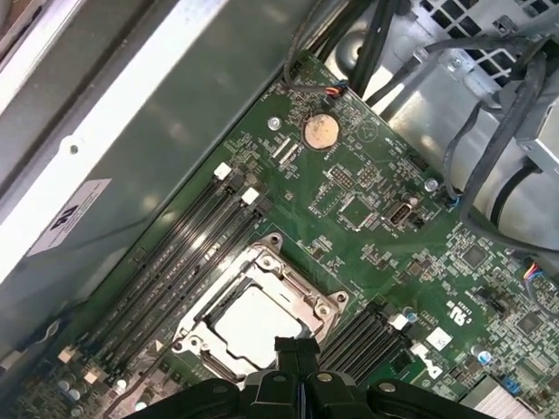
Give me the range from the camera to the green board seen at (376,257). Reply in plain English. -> About 22.5 centimetres from the camera.
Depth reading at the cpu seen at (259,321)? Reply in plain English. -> 22.1 centimetres.
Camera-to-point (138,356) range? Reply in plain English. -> The camera is 23.2 centimetres from point (138,356).
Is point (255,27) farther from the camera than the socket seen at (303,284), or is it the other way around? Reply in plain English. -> I think the socket seen at (303,284).
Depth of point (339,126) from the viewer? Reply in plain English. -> The depth is 21.5 centimetres.
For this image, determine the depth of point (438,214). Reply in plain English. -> Roughly 22.2 centimetres from the viewpoint.
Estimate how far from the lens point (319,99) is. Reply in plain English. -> Depth: 21.3 centimetres.
